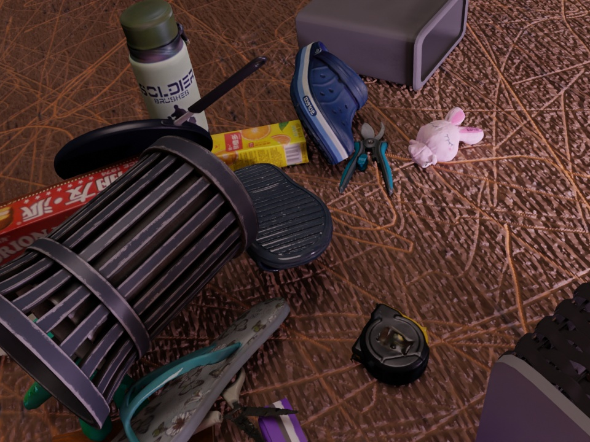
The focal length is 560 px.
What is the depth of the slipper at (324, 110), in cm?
81.4
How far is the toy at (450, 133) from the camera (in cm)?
76.4
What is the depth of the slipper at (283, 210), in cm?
68.2
